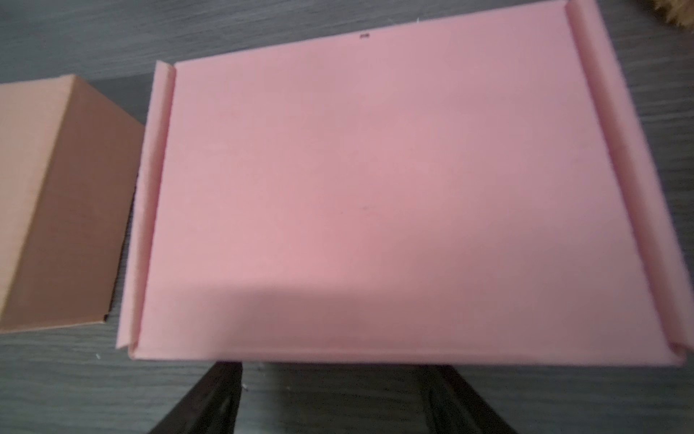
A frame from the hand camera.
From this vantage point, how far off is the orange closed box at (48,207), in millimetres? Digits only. 101
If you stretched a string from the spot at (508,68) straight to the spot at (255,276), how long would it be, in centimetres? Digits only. 10.8
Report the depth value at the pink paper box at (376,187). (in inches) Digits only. 3.2
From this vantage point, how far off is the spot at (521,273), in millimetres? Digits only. 66
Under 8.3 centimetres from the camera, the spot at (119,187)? No
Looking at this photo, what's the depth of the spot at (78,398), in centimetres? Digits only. 11.9
